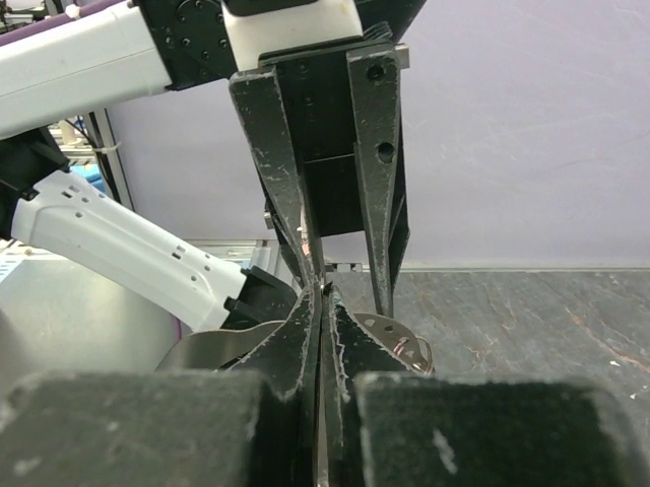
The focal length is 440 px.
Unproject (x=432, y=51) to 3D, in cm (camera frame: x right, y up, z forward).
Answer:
(14.3, 25.7, 58.3)

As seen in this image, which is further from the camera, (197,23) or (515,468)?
(197,23)

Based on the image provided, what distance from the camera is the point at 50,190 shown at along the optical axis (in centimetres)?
36.2

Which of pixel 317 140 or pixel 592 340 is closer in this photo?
pixel 317 140

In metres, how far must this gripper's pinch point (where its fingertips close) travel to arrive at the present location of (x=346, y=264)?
0.562

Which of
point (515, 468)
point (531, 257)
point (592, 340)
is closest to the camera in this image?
point (515, 468)

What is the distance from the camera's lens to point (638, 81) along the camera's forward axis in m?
0.597

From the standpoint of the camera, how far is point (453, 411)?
0.102 feet

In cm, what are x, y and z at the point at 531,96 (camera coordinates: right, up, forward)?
(29.1, 20.7, 61.4)

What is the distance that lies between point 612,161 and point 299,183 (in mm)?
658

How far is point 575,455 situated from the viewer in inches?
1.15

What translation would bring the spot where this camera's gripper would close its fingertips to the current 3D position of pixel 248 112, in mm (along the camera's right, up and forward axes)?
(-32, 73, 37)

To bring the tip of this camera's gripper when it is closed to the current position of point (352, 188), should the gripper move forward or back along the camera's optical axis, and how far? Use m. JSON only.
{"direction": "forward", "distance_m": 0.079}

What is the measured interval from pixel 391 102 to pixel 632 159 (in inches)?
25.59

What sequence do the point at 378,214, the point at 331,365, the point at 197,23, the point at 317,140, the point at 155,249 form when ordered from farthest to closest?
the point at 155,249 > the point at 197,23 > the point at 317,140 > the point at 378,214 > the point at 331,365

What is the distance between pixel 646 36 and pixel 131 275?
0.686 meters

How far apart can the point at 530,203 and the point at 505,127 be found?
0.468ft

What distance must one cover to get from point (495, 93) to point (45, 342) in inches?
27.05

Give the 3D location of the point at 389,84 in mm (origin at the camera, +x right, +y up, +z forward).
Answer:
(27, 66, 183)

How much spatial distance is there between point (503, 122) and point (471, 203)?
0.443 ft

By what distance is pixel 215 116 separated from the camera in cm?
63.2

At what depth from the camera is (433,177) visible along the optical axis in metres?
0.684

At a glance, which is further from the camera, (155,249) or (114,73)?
(155,249)

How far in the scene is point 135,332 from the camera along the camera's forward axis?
574 millimetres

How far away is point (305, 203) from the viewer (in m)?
0.193

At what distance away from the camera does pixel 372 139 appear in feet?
0.620

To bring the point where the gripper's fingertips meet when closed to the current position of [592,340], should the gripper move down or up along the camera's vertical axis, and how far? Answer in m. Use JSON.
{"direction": "down", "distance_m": 0.107}
